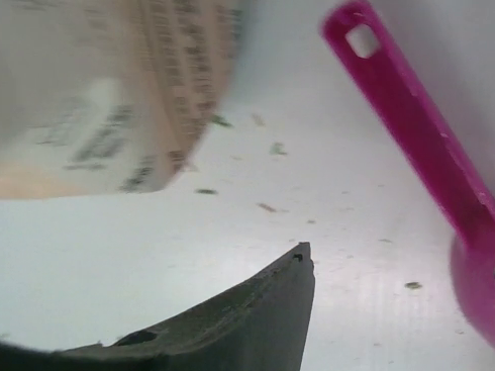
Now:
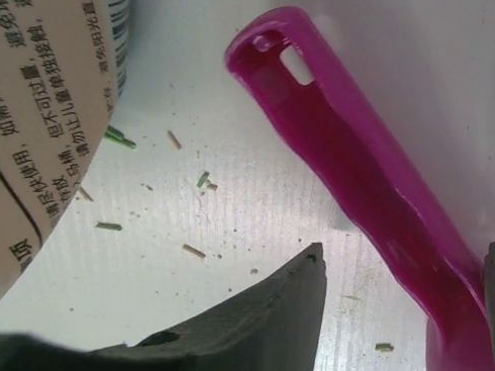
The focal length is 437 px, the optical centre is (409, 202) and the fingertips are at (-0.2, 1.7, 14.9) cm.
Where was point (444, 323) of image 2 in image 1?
[468, 235]
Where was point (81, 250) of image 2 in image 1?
[183, 214]
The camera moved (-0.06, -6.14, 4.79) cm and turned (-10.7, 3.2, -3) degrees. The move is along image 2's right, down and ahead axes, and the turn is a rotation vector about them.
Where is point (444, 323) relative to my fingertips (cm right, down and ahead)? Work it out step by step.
In image 1: (468, 235)
Lens distortion: small
Without the rotation = (468, 235) rotated by (10.7, -3.2, 3) degrees = (444, 156)
Parallax in y = 156 - 323 = -167 px
Pixels from centre = 156 - 202 = -46 px
Depth = (focal length * move down - pixels from centre * move ahead) / parallax = (437 * (-6.14) - (-46) * 4.79) / (-167) = (-2683.18 - (-220.34)) / (-167) = -2462.84 / (-167) = 14.7 cm
Right of the camera = (x - centre x) * depth / focal length = (444 - 409) * 14.7 / 437 = 1.2 cm
Down from the camera = (y - centre y) * depth / focal length = (323 - 202) * 14.7 / 437 = 4.1 cm
Offset = (right, down, depth) - fingertips = (1.2, 4.1, 14.7) - (-0.2, 1.7, 14.9) = (1.4, 2.4, -0.2) cm
Between the fingers? maybe
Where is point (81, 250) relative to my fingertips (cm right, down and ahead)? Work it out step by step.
In image 1: (183, 214)
Lens distortion: small
Without the rotation = (183, 214) rotated by (10.7, -3.2, 3) degrees = (149, 118)
Parallax in y = 118 - 250 = -132 px
Pixels from centre = 118 - 202 = -84 px
Depth = (focal length * move down - pixels from centre * move ahead) / parallax = (437 * (-6.14) - (-84) * 4.79) / (-132) = (-2683.18 - (-402.36)) / (-132) = -2280.82 / (-132) = 17.3 cm
Right of the camera: about -13.2 cm
Down from the camera: about 1.9 cm
Offset = (right, down, depth) - fingertips = (-13.2, 1.9, 17.3) - (-0.2, 1.7, 14.9) = (-13.0, 0.2, 2.4) cm
Between the fingers? no
